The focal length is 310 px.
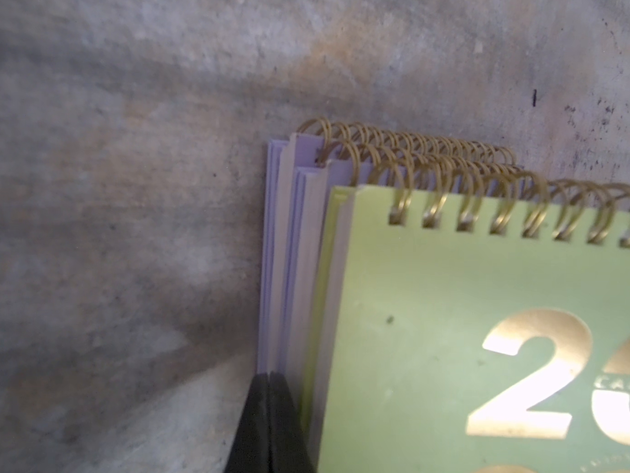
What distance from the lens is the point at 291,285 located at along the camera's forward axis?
0.10 metres

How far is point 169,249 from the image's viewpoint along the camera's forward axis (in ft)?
0.29

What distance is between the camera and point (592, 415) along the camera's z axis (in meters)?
0.11

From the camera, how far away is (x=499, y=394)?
99 mm

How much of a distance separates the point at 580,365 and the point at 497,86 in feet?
0.46

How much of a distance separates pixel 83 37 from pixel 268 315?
0.09m

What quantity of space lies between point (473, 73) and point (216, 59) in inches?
5.47

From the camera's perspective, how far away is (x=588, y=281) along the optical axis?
3.52 inches

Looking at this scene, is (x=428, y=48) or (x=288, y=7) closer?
(x=288, y=7)

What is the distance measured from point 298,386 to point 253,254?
4.1 cm

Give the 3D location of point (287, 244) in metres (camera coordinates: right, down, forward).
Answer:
(-0.009, 0.002, 0.096)

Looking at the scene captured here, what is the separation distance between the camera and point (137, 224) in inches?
3.16

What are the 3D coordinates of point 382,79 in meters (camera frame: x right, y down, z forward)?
(0.026, -0.060, 0.128)

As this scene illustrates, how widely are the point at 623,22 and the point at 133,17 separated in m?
0.38

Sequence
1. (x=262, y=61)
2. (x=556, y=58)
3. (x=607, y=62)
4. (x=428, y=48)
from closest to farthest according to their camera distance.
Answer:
(x=262, y=61)
(x=428, y=48)
(x=556, y=58)
(x=607, y=62)

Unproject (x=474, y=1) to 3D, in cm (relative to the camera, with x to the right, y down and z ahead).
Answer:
(7.5, -10.6, 15.6)

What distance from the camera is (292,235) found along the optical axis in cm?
9.4

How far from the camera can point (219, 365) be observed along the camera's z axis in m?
0.11

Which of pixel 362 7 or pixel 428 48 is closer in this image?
pixel 362 7

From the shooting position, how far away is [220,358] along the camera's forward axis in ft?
0.35

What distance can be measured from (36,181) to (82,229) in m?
0.01

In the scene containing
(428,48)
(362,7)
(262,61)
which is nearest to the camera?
(262,61)

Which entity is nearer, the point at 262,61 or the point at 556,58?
the point at 262,61
